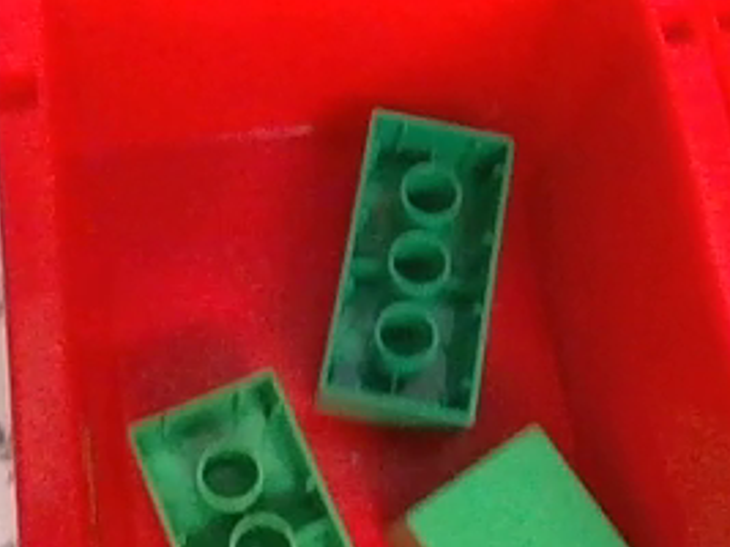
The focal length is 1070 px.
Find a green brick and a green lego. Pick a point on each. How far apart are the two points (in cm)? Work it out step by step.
Green brick: pixel (247, 512), depth ≈ 21.1 cm
Green lego: pixel (406, 345), depth ≈ 22.3 cm
Gap in the image plane ≈ 4.6 cm
Depth gap = 22.3 − 21.1 = 1.2 cm
Straight-line distance = √(gap in the image plane² + depth gap²) = √(4.6² + 1.2²) = 4.8 cm
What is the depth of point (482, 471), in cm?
20.1
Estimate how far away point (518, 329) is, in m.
0.239
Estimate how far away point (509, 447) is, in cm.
20.2
